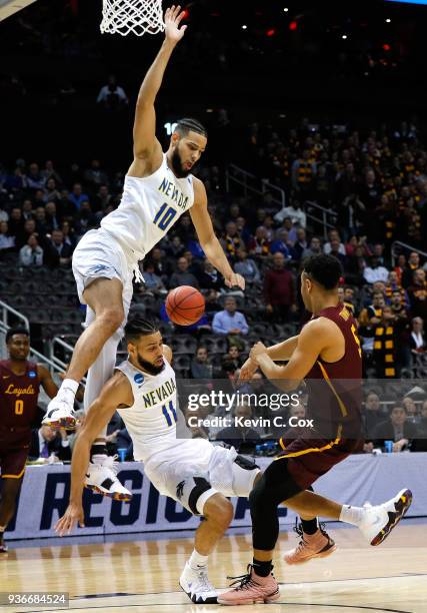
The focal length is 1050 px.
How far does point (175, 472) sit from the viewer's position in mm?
7184

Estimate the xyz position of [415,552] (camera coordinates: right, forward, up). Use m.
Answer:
(1.88, 9.76, -2.29)

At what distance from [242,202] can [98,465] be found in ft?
47.9

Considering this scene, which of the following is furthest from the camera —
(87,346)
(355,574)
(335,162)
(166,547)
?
(335,162)

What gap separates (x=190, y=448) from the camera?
24.1 feet

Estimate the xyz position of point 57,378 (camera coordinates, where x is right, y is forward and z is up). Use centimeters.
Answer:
(-204, 1367, -93)

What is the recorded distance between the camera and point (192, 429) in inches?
473

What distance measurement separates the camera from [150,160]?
6848mm

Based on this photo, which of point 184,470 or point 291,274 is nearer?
point 184,470

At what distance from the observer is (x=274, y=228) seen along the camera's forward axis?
1961cm

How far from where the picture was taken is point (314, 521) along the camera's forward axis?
738cm

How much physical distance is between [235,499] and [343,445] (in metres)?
5.45

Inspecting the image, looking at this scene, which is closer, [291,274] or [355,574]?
[355,574]

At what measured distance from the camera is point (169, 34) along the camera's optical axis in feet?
21.2

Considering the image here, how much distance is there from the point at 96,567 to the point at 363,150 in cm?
1567

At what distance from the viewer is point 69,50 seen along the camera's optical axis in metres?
22.0

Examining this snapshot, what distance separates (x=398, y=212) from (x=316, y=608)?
15710mm

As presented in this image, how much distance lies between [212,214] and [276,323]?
331 centimetres

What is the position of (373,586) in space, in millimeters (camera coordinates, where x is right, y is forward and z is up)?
(1123, 7355, -1962)

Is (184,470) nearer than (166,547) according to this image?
Yes

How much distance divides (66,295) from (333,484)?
5.35 m

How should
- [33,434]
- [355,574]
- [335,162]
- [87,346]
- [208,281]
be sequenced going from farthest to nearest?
[335,162]
[208,281]
[33,434]
[355,574]
[87,346]

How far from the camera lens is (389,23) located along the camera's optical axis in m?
27.7
